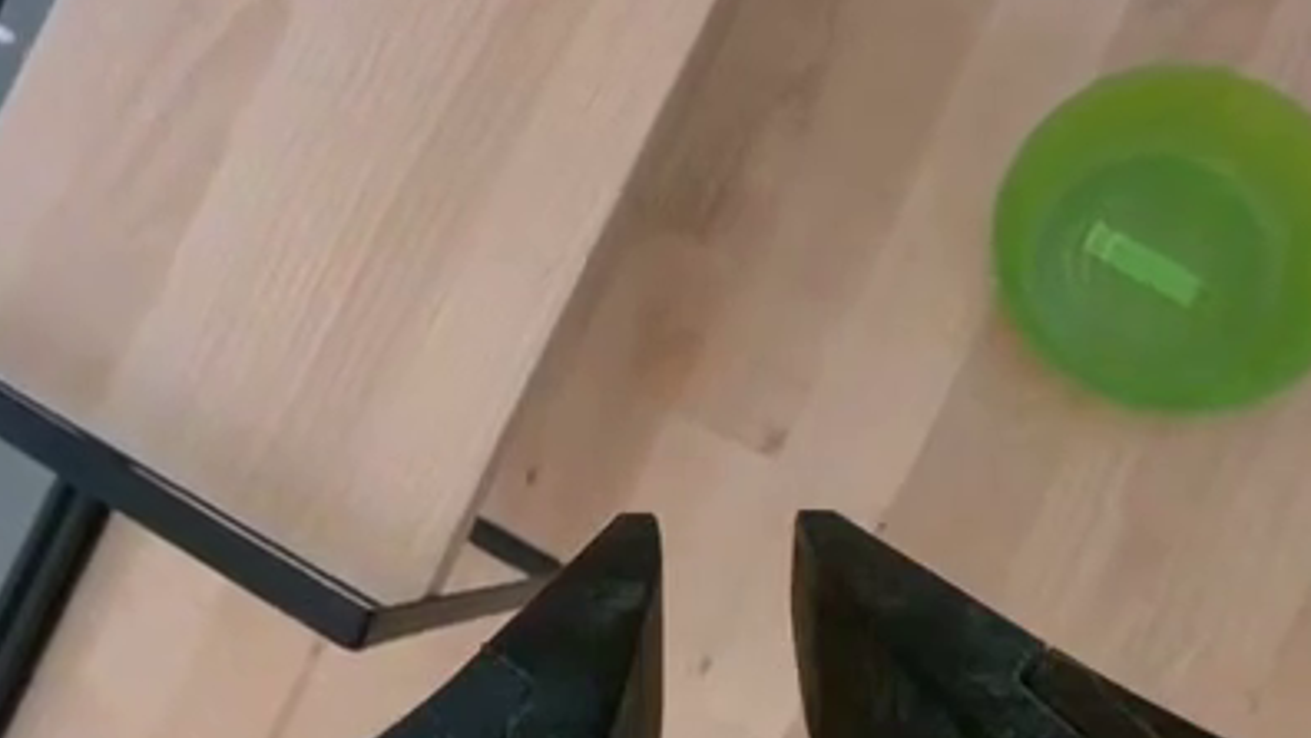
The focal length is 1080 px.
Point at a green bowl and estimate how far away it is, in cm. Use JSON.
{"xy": [1180, 216], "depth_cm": 39.2}
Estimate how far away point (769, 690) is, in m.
0.41
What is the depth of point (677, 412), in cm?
42.5
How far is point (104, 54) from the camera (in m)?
0.33
